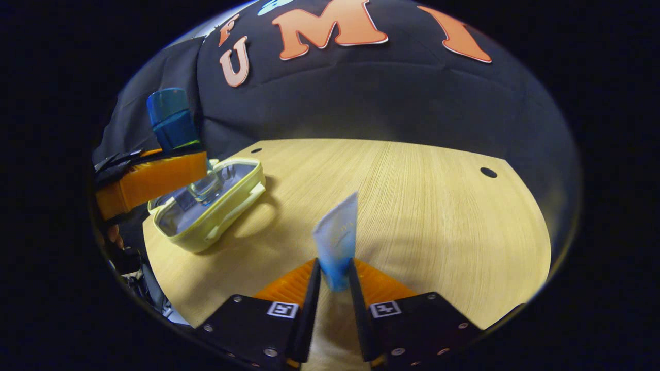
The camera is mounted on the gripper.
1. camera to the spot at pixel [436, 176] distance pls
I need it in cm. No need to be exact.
Roughly 33 centimetres from the viewpoint.
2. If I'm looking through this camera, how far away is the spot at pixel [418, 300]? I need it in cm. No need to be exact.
The depth is 6 centimetres.
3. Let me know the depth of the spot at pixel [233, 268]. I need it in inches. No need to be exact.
I'd say 8 inches.
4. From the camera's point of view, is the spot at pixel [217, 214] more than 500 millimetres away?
no
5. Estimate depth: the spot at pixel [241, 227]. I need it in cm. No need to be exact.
Maybe 29 centimetres.
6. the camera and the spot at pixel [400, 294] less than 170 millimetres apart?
yes
